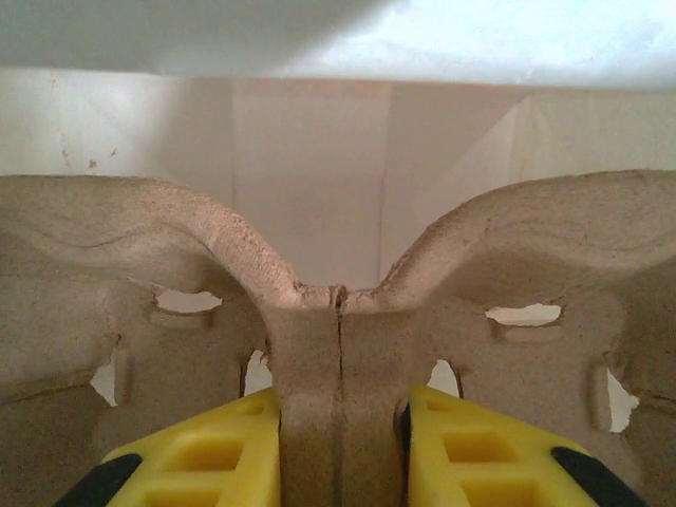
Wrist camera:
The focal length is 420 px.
Input: Depth ordering question: the spot at pixel (301, 245) in front of the spot at pixel (538, 224) relative to the camera?
a) Yes
b) No
Output: b)
Input: distance camera the spot at pixel (154, 45)
a) 19.3 centimeters
b) 10.9 centimeters
c) 60.7 centimeters
d) 34.3 centimeters
Output: a)
Input: Give the depth of the spot at pixel (370, 109) relative to the camera.
a) 20.8 centimeters
b) 7.9 centimeters
c) 33.7 centimeters
d) 12.9 centimeters
Output: a)
Input: How much is the distance from the spot at pixel (342, 22) to the spot at pixel (154, 45)?
a) 5.8 centimeters
b) 9.1 centimeters
c) 3.7 centimeters
d) 14.2 centimeters
Output: b)
Input: What's the 3D distance the spot at pixel (370, 109) to the spot at pixel (104, 114)?
a) 8.8 centimeters
b) 4.3 centimeters
c) 12.6 centimeters
d) 6.2 centimeters
Output: c)
Input: What depth does the camera see the spot at pixel (342, 22) at?
a) 20.6 centimeters
b) 60.7 centimeters
c) 35.3 centimeters
Output: a)
